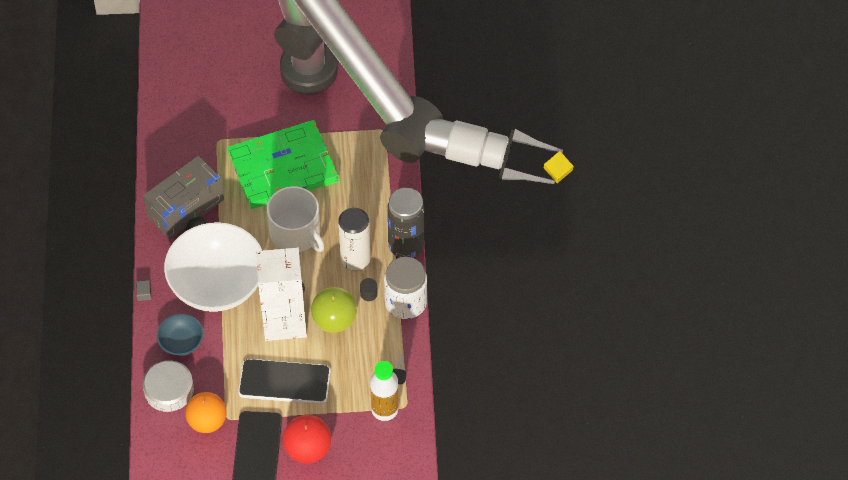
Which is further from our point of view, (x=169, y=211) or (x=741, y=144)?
(x=741, y=144)

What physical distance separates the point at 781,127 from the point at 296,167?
147.4 centimetres

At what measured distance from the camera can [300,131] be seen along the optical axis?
13.263 ft

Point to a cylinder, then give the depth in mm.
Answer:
[368,289], 3856 mm

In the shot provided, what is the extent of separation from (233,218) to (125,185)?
103.5 centimetres

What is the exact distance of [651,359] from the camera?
4716 millimetres

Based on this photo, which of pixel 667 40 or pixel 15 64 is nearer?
pixel 15 64

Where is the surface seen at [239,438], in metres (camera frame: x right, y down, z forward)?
(-0.312, 0.336, 3.729)

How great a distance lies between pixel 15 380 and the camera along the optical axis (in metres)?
4.37

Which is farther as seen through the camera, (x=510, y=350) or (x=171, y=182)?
(x=510, y=350)

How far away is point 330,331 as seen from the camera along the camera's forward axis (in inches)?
150.16

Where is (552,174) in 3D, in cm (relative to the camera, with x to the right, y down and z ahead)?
(22.8, -11.6, 391.1)

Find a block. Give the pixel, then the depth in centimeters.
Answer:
(143,290), 386.8 centimeters

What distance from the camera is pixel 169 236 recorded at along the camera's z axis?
12.912ft

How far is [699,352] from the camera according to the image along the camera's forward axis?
15.502 ft

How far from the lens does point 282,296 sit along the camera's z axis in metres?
3.71

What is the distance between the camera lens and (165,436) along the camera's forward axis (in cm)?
374.2

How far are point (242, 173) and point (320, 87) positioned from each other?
0.24 m

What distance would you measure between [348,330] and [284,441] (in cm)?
26.4
